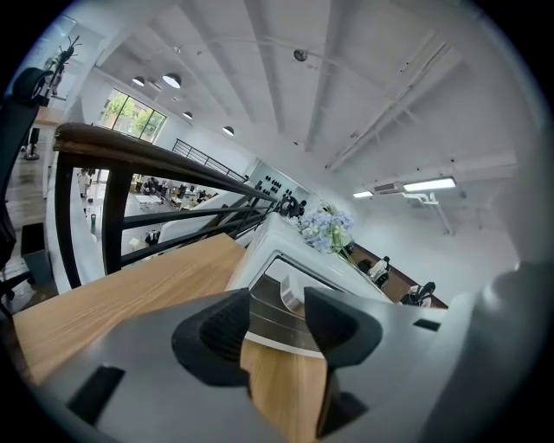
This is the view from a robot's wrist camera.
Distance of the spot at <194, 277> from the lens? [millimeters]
It's 352 mm away.
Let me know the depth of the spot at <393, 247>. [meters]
Looks like 3.298 m.
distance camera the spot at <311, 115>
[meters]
Maybe 2.938 m.
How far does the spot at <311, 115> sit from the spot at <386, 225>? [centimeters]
I'd say 456.8 cm.
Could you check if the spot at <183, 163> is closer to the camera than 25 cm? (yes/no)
no
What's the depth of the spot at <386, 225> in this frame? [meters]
Close to 4.058 m.
